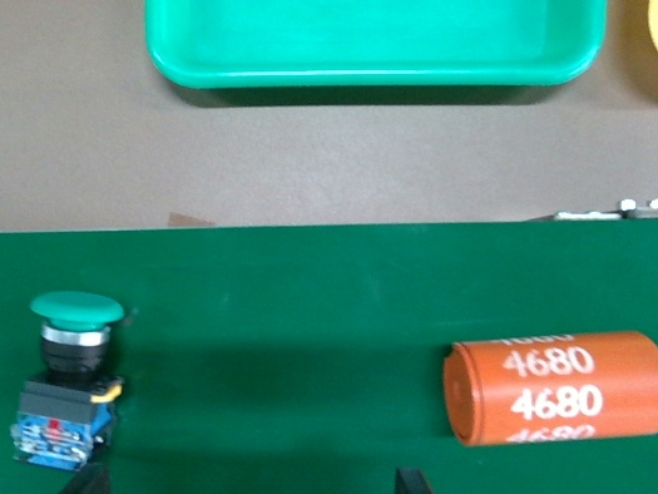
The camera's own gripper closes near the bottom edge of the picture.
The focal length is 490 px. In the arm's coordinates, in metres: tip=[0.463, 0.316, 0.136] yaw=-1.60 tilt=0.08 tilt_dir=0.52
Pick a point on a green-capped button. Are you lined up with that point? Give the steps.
Green-capped button: at (69, 310)
Where the gripper would land: (271, 417)
Offset right in the image ≈ -0.091 m
Offset up in the image ≈ 0.054 m
Image right, in the arm's axes = (cos(yaw), sin(yaw)) = (cos(-1.60), sin(-1.60)) = (-0.029, -1.000)
Image up, in the arm's axes = (-sin(yaw), cos(yaw)) = (1.000, -0.029)
Move = offset right × image right + offset up × image up = -0.091 × (-0.029, -1.000) + 0.054 × (1.000, -0.029) = (0.057, 0.089) m
Target = tip + move = (0.463, 0.316) + (0.057, 0.089) = (0.520, 0.405) m
Length of the move = √(0.057² + 0.089²) = 0.106 m
Lined up (within 0.02 m)? 0.106 ≥ 0.02, so no
